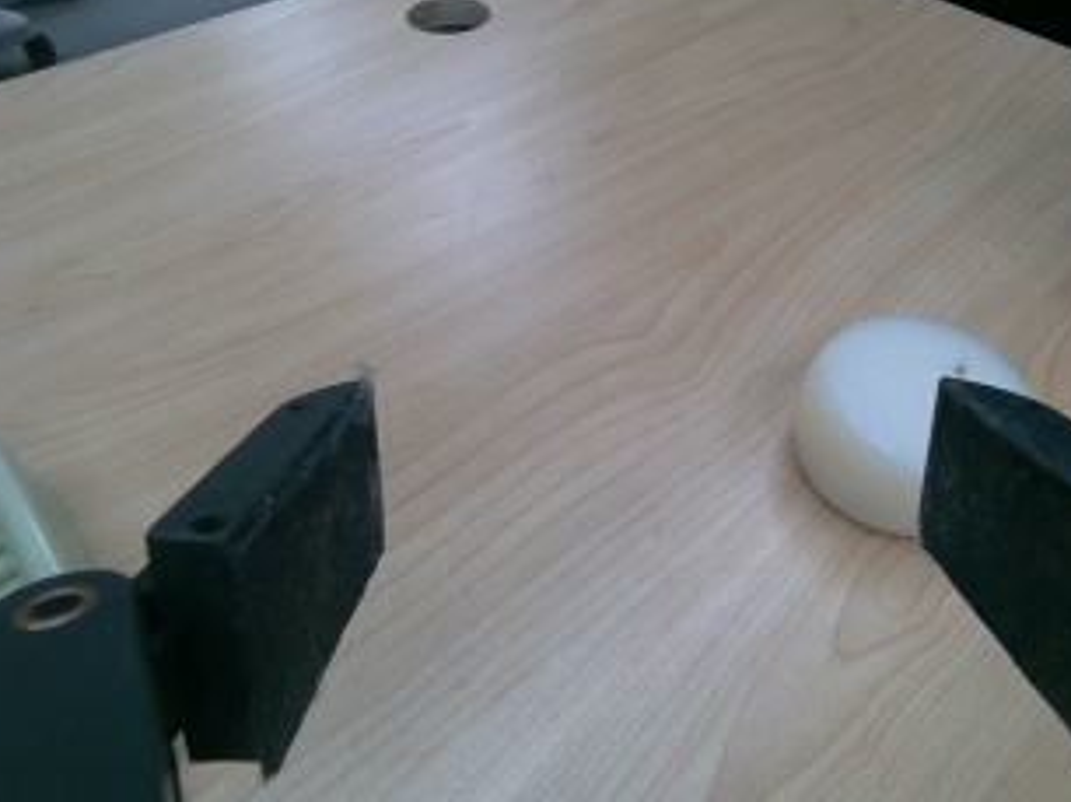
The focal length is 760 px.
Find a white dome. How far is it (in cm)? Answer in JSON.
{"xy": [897, 422], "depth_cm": 20.8}
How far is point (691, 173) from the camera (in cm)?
34.5
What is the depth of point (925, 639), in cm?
20.6
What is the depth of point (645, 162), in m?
0.350
